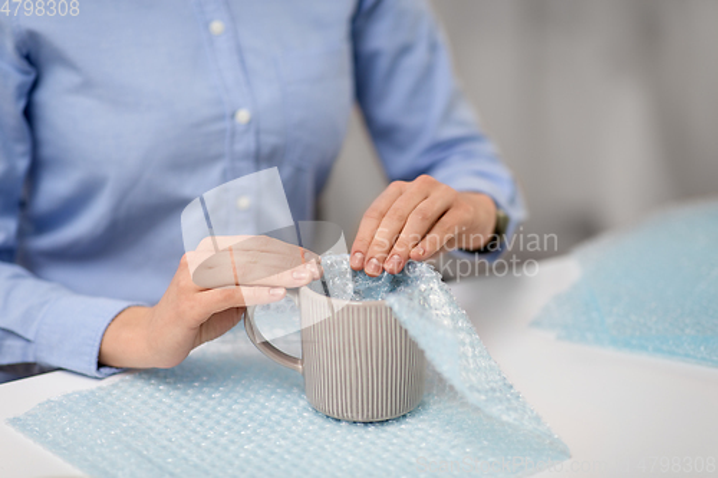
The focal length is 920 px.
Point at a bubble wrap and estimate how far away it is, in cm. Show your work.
Pixel: (280, 419)
Edges: (13, 424), (517, 394)
Size in the image = sqrt((517 - 13)**2 + (424 - 394)**2) = 505 px
Real size ~ 34.7 cm
Depth = focal length * real size / size in the image = 920 * 34.7 / 505 = 63.2 cm
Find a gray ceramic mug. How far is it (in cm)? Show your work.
Pixel: (352, 358)
Edges: (249, 307), (421, 396)
Size in the image = sqrt((421 - 249)**2 + (396 - 307)**2) = 194 px
Real size ~ 13.3 cm
Depth = focal length * real size / size in the image = 920 * 13.3 / 194 = 63.1 cm
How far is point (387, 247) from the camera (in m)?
0.670
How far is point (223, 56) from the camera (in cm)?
85.4
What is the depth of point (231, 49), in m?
0.857
